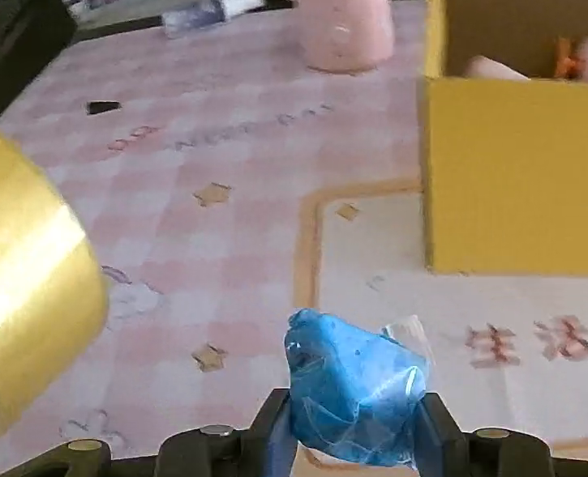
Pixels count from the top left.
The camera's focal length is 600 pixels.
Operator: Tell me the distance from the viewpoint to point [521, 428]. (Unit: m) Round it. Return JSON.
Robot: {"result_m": 0.25}
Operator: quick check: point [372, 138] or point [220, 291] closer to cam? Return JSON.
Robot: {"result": "point [220, 291]"}
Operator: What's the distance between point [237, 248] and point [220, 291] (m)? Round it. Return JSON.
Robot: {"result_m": 0.04}
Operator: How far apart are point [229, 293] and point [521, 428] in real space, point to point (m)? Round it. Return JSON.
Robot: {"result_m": 0.18}
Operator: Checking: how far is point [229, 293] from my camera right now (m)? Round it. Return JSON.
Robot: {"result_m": 0.35}
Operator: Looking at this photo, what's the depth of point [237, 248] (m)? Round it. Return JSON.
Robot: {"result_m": 0.37}
